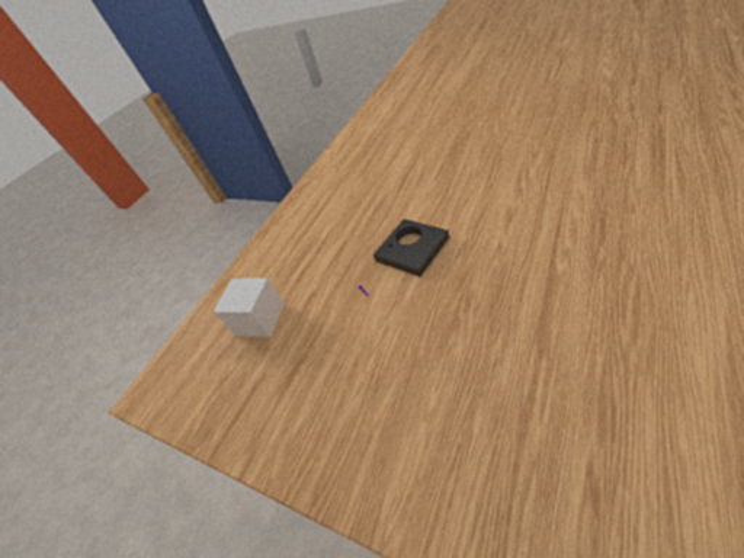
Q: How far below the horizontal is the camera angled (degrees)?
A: 46
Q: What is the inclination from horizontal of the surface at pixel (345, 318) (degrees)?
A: 0
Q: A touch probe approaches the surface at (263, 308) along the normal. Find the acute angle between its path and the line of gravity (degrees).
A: 90
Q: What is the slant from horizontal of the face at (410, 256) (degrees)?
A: 1
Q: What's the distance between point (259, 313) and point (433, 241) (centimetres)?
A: 23.0
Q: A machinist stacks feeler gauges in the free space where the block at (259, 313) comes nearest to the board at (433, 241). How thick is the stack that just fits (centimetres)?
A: 13.1
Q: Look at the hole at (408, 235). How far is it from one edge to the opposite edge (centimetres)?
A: 3.5
